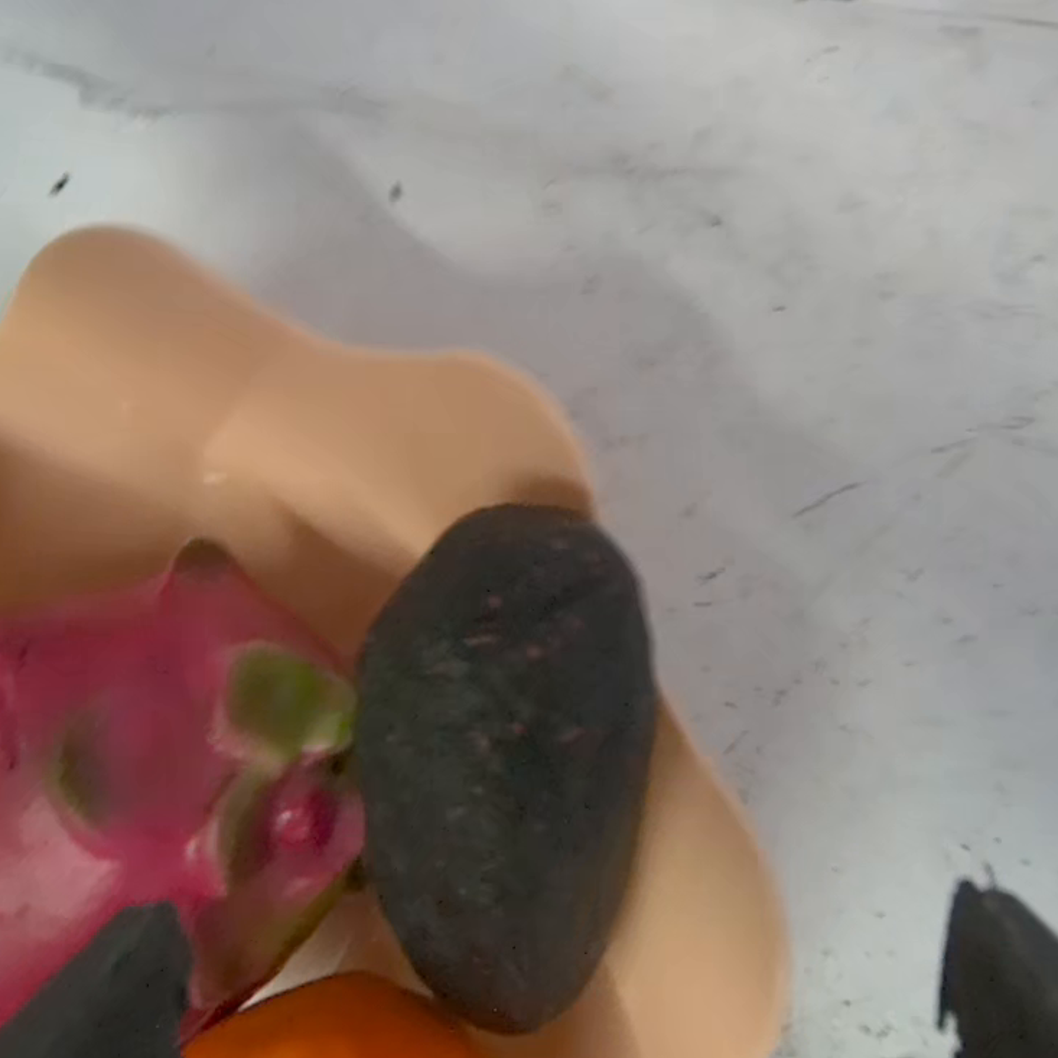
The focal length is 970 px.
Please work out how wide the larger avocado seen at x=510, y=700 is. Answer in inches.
I'd put it at 1.9 inches.
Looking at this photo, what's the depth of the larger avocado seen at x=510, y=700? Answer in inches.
It's 5.9 inches away.
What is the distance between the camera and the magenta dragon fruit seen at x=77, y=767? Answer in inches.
Around 6.2 inches.
